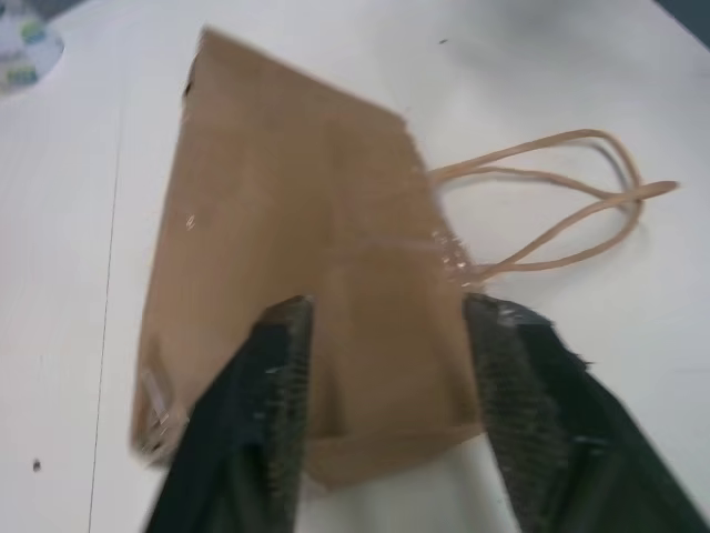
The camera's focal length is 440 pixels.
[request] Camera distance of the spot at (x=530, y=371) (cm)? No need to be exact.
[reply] 7 centimetres
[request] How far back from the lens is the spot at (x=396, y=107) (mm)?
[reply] 280 millimetres
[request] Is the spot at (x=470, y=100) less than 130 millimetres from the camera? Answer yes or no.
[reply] no
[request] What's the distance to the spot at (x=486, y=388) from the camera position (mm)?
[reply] 87 millimetres
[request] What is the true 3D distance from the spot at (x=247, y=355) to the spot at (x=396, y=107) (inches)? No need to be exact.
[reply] 9 inches
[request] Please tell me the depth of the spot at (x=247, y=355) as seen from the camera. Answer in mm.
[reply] 74 millimetres
